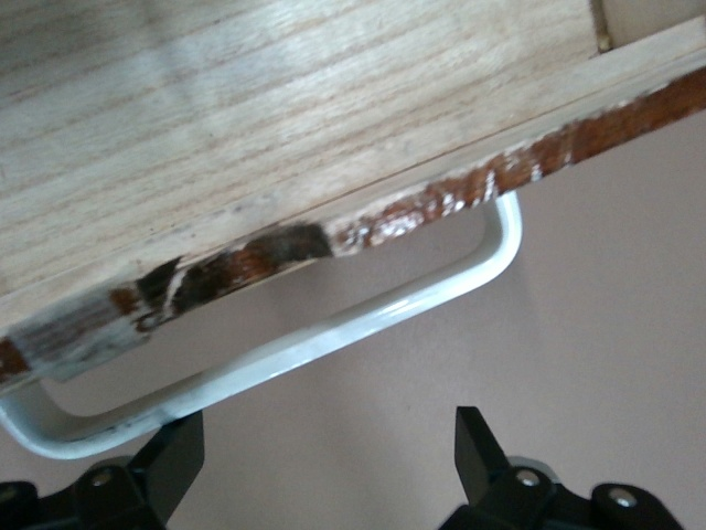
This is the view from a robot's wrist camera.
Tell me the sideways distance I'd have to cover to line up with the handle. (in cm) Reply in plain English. The TCP must translate sideways to align with the handle, by 9.0 cm to the left.
